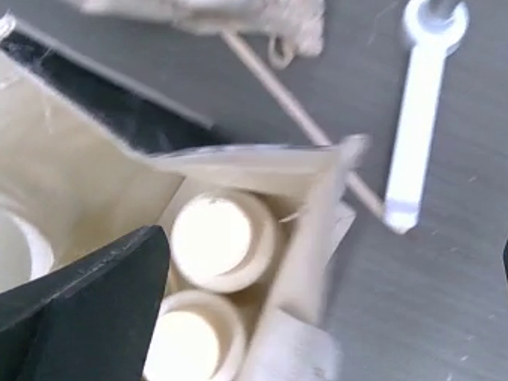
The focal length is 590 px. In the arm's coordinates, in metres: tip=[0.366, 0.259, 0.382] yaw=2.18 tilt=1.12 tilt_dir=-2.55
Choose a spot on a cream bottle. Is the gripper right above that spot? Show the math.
Cream bottle: pixel (225, 231)
Spot straight below the gripper: (325, 295)
Error right in the picture: about -0.061 m
Error up in the picture: about 0.032 m
Picture right, in the arm's axes = (cos(yaw), sin(yaw)) = (cos(2.18), sin(2.18)) = (-0.572, 0.820)
Picture up, in the arm's axes = (-sin(yaw), cos(yaw)) = (-0.820, -0.572)
Move = error right * picture right + error up * picture up = -0.061 * (-0.572, 0.820) + 0.032 * (-0.820, -0.572) = (0.009, -0.068) m
Goal = tip + move = (0.366, 0.259) + (0.009, -0.068) = (0.375, 0.191) m
Length of the move = sqrt(0.009^2 + (-0.068)^2) = 0.069 m
Lined up (within 0.02 m)? 0.069 >= 0.02, so no
